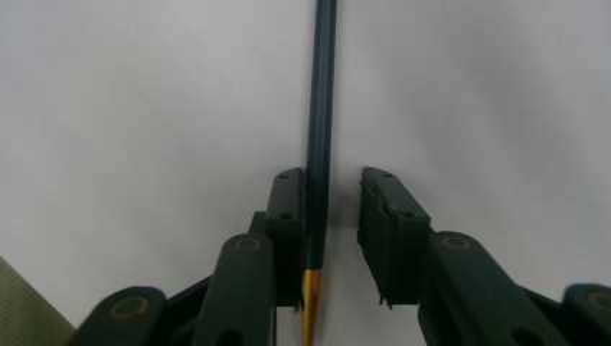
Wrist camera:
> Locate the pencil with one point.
(320, 108)
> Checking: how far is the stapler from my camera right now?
not in the image
